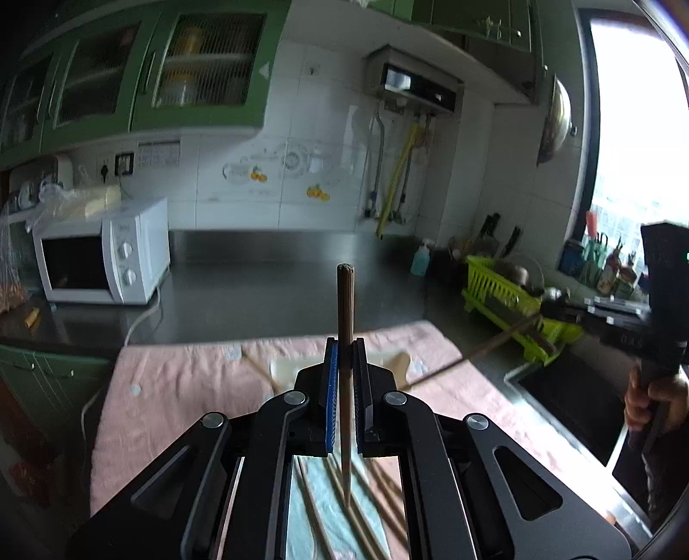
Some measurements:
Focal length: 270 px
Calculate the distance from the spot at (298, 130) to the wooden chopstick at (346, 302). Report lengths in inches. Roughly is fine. 38
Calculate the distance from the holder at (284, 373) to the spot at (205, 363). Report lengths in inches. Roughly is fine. 10
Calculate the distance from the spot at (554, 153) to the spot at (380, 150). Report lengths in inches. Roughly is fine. 27
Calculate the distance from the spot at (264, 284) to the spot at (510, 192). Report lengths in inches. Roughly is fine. 42
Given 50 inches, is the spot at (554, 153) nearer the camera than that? yes
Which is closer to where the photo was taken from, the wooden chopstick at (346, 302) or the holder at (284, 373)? wooden chopstick
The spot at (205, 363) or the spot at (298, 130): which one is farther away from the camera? spot at (298, 130)
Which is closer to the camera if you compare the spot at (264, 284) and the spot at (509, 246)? spot at (264, 284)
